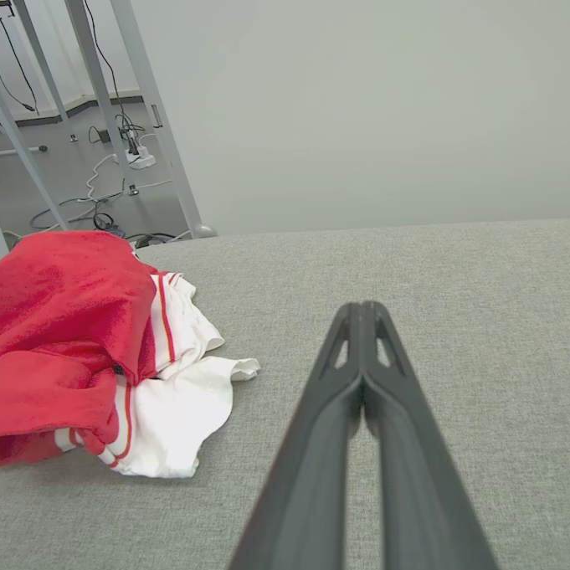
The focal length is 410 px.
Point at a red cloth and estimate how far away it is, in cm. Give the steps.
Position in the image: (35, 336)
Opposite edges: (31, 235), (58, 453)
Apparent span = √((58 − 31)² + (453 − 235)²) = 220 px
Real span ≈ 13.7 cm
Depth = focal length × real span / apparent span = 410 × 13.7 / 220 = 25.5 cm
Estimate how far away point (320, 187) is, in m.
0.684
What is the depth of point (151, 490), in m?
0.234
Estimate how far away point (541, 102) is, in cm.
57.0
